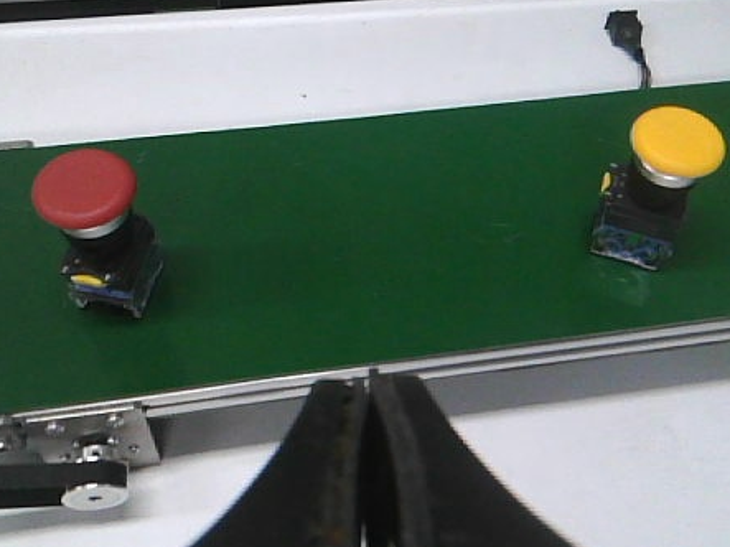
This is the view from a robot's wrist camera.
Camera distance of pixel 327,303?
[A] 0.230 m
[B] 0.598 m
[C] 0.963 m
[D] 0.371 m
D
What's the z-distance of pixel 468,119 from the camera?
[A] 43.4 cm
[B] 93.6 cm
A
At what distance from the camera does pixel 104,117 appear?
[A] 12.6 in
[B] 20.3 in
B
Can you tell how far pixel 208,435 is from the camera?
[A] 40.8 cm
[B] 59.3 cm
A
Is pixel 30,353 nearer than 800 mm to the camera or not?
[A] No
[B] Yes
B
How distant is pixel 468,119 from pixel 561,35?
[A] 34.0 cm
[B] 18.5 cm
B
